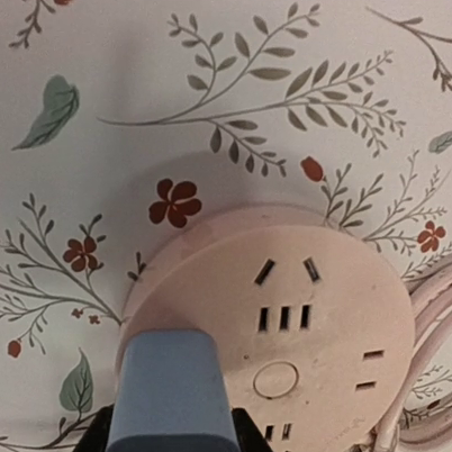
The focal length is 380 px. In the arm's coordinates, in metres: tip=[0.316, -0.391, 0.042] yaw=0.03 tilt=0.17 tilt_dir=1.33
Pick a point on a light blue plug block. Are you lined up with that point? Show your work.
Light blue plug block: pixel (173, 451)
Going straight down, the gripper lands at: (173, 427)
Gap right in the image: about -0.002 m
Gap up in the image: about 0.014 m, ignoring height (the point only appears below the landing spot because of the viewpoint)
Image right, in the arm's axes = (cos(yaw), sin(yaw)) = (cos(0.03), sin(0.03)) = (1.000, 0.030)
Image up, in the arm's axes = (-sin(yaw), cos(yaw)) = (-0.030, 1.000)
Move = gap right * image right + gap up * image up = -0.002 * (1.000, 0.030) + 0.014 * (-0.030, 1.000) = (-0.002, 0.014) m
Target = tip + move = (0.316, -0.391) + (-0.002, 0.014) = (0.314, -0.377) m
Length of the move = sqrt((-0.002)^2 + 0.014^2) = 0.014 m
Lined up (within 0.02 m)? 0.014 < 0.02, so yes
